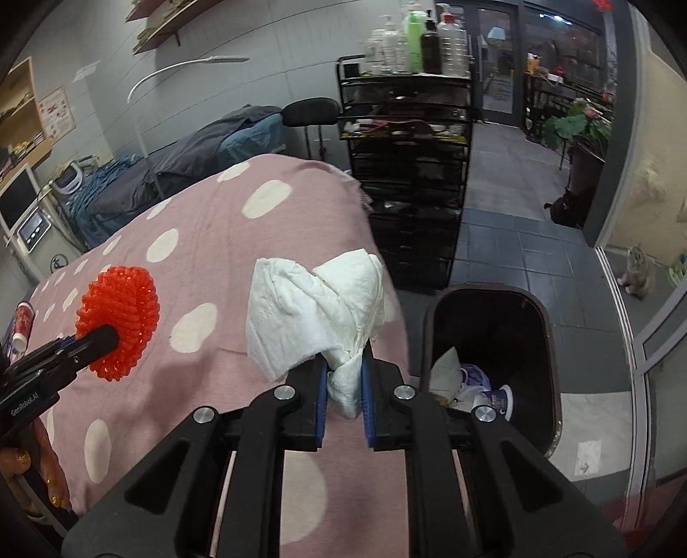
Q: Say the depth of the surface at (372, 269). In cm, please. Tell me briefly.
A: Around 11.7 cm.
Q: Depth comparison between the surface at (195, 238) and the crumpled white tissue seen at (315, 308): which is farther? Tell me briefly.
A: Looks like the surface at (195, 238).
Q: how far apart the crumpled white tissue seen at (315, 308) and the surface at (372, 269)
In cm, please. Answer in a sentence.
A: It's about 3.2 cm.
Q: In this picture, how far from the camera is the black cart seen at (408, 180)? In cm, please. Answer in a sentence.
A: It's roughly 70.8 cm from the lens.
